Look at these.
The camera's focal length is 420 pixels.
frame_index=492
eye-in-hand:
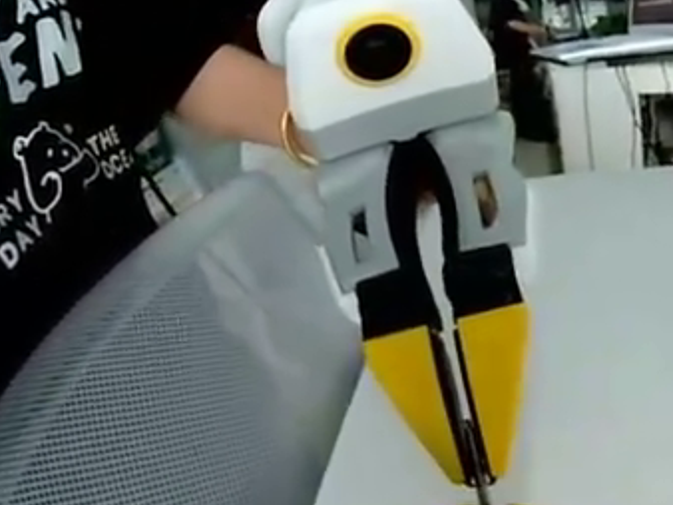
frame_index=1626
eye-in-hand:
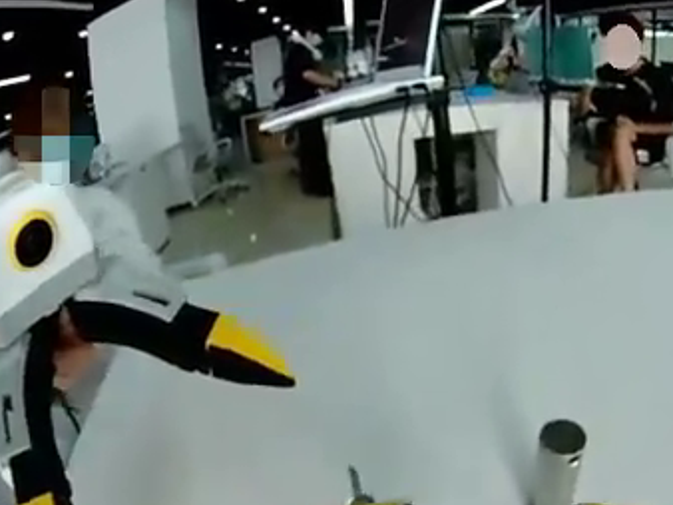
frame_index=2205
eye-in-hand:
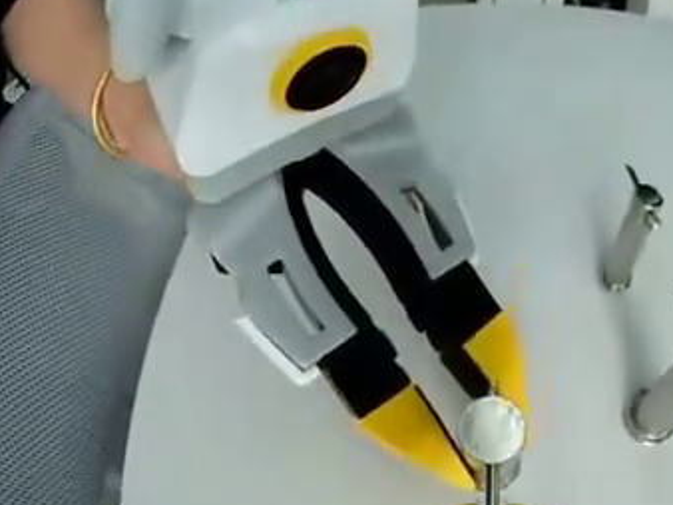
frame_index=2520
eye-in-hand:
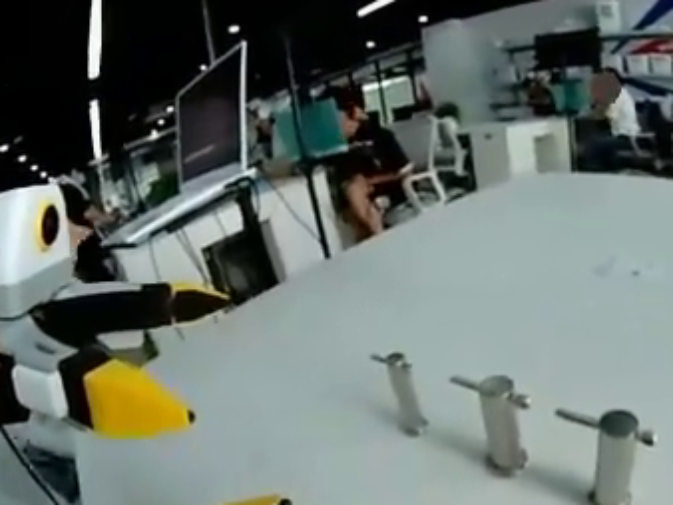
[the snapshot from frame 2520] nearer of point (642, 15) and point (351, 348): point (351, 348)
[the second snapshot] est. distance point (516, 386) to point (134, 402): 320 mm
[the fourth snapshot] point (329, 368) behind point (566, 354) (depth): 92 mm
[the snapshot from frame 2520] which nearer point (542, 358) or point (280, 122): point (542, 358)
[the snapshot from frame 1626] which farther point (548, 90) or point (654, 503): point (548, 90)
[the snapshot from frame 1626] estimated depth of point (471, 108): 1813 mm
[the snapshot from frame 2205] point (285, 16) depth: 78 mm
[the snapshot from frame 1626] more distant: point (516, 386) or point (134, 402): point (134, 402)
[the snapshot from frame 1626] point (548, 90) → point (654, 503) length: 1723 mm
